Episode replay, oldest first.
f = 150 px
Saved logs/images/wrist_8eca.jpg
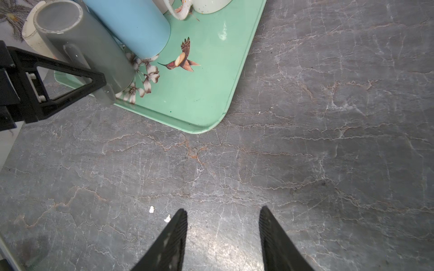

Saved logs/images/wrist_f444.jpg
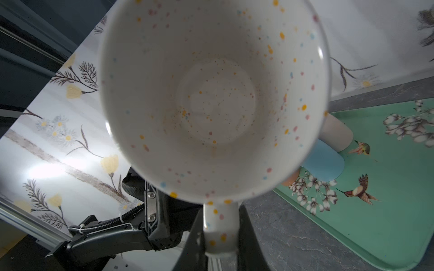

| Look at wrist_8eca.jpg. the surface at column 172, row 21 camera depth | 27.8 cm. |
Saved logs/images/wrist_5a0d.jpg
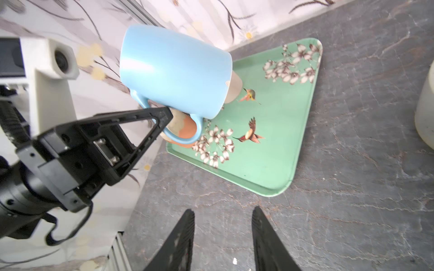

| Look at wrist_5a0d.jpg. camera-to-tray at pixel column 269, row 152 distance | 29.1 cm. |
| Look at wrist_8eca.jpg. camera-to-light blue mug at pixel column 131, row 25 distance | 22.4 cm. |
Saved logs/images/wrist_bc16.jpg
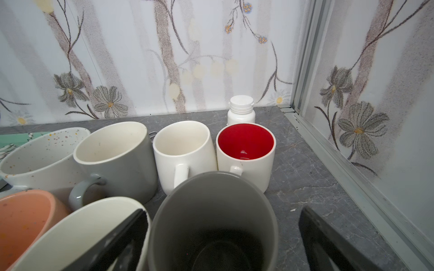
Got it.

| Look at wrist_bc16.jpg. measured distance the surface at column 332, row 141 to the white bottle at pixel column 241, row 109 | 28.8 cm. |
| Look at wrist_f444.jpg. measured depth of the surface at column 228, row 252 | 7.2 cm. |
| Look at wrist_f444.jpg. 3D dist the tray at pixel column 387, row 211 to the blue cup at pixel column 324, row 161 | 12.4 cm. |
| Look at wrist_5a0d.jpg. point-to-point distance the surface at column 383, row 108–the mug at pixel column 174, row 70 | 27.6 cm. |
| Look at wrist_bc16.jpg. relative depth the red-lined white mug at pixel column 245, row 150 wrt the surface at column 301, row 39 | -17.5 cm. |
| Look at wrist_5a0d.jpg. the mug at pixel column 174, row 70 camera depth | 15.1 cm. |
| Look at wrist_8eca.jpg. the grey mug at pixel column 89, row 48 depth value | 20.2 cm. |
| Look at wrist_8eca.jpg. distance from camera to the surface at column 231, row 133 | 20.1 cm. |
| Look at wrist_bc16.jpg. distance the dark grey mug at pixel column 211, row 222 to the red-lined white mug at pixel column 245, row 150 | 12.9 cm. |
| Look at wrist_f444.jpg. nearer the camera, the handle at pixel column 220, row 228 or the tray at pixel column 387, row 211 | The handle. |
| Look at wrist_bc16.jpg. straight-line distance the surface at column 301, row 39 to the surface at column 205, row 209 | 49.2 cm. |
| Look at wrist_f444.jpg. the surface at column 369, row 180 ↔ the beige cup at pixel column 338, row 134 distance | 12.0 cm. |
